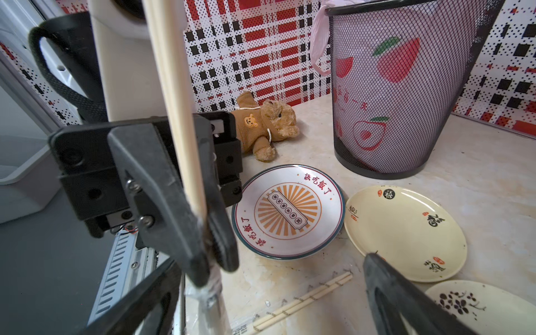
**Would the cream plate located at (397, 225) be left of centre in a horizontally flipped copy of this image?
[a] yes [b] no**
a

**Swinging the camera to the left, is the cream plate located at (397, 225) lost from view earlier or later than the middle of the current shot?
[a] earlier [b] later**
a

